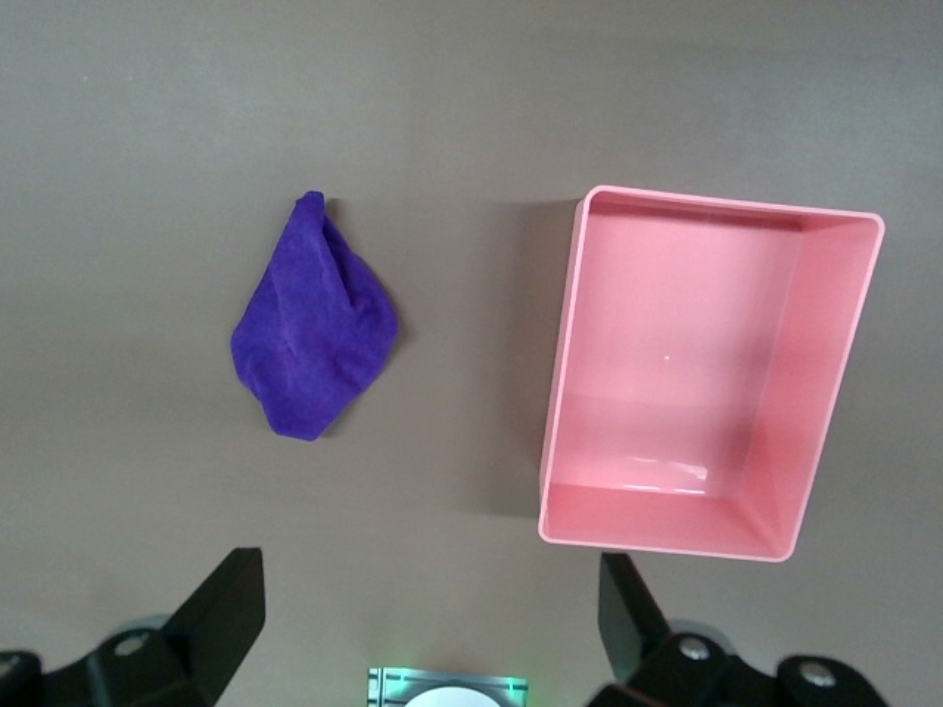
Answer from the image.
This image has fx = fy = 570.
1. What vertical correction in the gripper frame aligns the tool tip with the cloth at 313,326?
up 4.2 centimeters
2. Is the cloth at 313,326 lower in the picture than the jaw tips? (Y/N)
N
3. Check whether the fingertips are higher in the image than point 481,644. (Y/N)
Y
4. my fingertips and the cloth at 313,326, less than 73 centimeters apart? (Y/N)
Y
